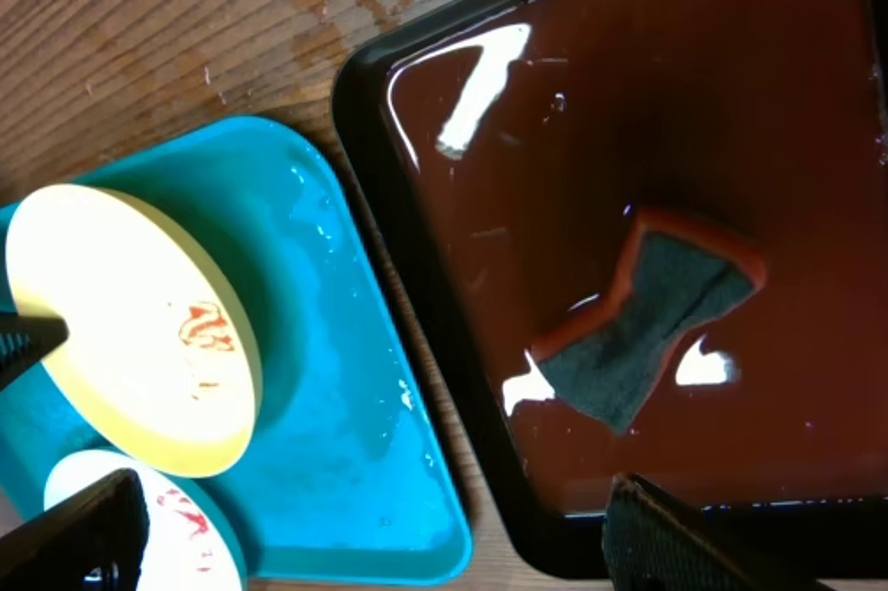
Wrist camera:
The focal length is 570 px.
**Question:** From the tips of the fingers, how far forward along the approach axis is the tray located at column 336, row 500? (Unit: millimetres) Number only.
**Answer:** 212

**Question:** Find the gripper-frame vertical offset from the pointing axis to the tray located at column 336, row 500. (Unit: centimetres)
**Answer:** down: 20.9

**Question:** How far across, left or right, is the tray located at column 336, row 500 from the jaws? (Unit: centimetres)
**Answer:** left: 2.5

